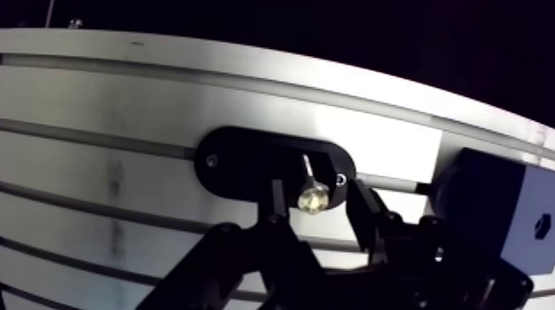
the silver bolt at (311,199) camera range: 175 mm
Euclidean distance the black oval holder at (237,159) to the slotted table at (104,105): 96 mm
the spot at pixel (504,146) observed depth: 241 mm
